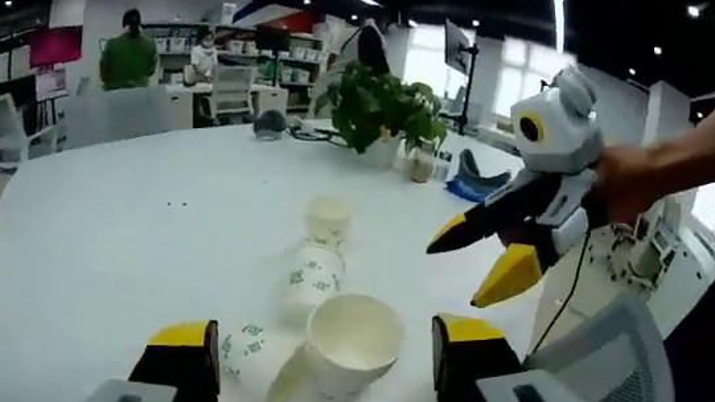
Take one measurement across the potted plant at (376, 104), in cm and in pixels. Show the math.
True span ≈ 30.7 cm
Endpoints: (342, 73), (420, 145)
Apparent span = √((420 - 342)² + (145 - 73)²) = 106 px
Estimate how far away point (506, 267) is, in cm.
13.8
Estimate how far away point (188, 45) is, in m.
4.23
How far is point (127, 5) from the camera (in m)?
3.12
